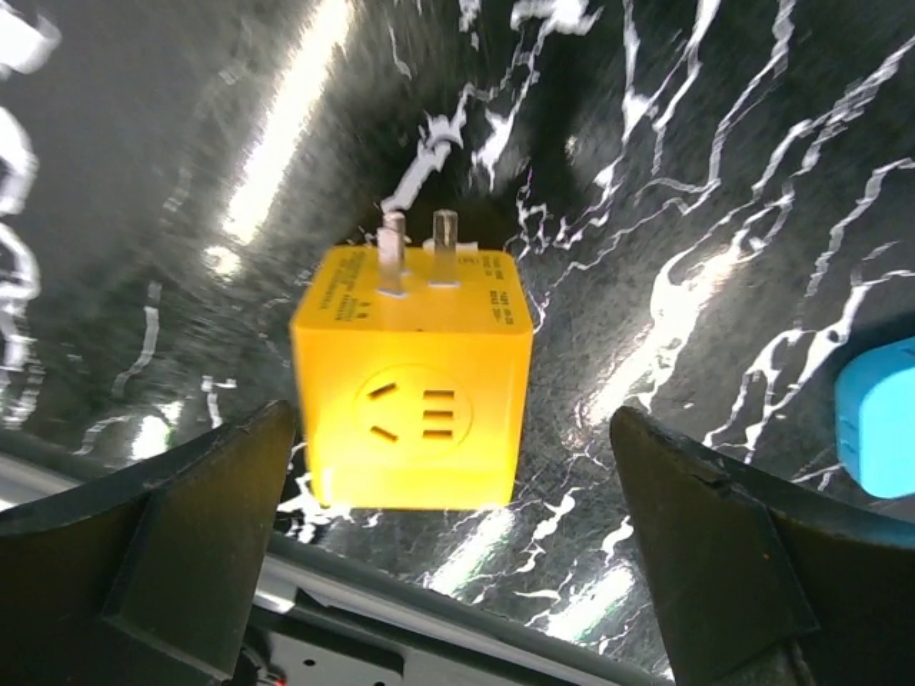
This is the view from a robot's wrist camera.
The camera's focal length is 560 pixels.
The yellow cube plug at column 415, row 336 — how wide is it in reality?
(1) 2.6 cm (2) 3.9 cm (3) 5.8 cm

3

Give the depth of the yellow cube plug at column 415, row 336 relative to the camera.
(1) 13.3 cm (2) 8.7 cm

1

